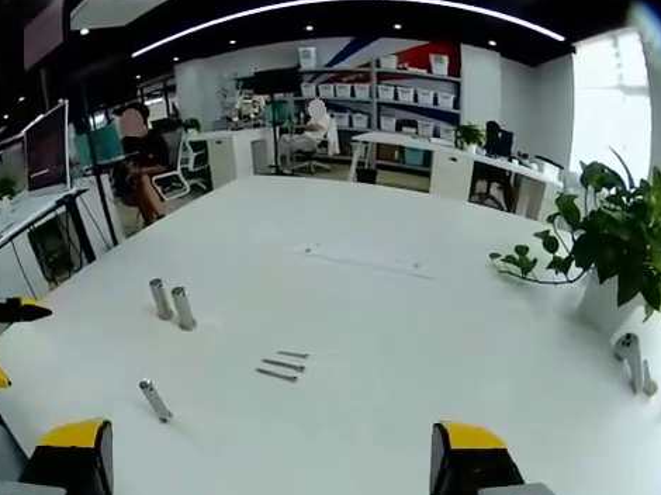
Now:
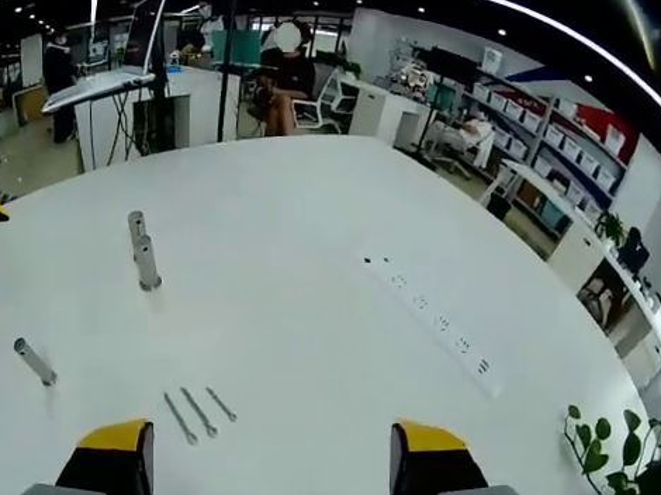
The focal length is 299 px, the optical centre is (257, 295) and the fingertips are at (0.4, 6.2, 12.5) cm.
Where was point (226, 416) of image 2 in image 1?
[301, 358]
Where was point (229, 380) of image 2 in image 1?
[286, 341]
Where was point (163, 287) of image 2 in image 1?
[197, 322]
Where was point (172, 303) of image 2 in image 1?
[212, 326]
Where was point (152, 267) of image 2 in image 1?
[188, 310]
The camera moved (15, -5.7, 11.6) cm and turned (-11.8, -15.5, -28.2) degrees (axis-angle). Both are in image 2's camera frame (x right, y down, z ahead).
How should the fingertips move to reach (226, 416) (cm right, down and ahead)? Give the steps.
Same point in image 1: (301, 358)
Lens distortion: small
Corrected for the turn = (301, 358) rotated by (11.8, 15.5, 28.2) degrees = (361, 333)
Parallax in x = 361 − 226 = 135 px
Pixels from centre = 361 − 257 = 104 px
Depth = (focal length × move right − pixels from centre × move ahead) / parallax = (299 × 15 − 104 × 11.6) / 135 = (4485 − 1206.4) / 135 = 3278.6 / 135 = 24.3 cm
Right of the camera ≈ -2.7 cm
Down from the camera ≈ 10.5 cm
Offset = (right, down, depth) − fingertips = (-2.7, 10.5, 24.3) − (0.4, 6.2, 12.5) = (-3.1, 4.3, 11.8) cm
Between the fingers? no
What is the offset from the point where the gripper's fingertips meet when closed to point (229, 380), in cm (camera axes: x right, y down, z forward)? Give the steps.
Same point in image 1: (286, 341)
Lens distortion: small
Corrected for the turn = (286, 341) rotated by (11.8, 15.5, 28.2) degrees = (356, 311)
Parallax in x = 356 − 229 = 127 px
Pixels from centre = 356 − 257 = 99 px
Depth = (focal length × move right − pixels from centre × move ahead) / parallax = (299 × 15 − 99 × 11.6) / 127 = (4485 − 1148.4) / 127 = 3336.6 / 127 = 26.3 cm
Right of the camera ≈ -2.5 cm
Down from the camera ≈ 7.7 cm
Offset = (right, down, depth) − fingertips = (-2.5, 7.7, 26.3) − (0.4, 6.2, 12.5) = (-2.9, 1.5, 13.8) cm
Between the fingers? no
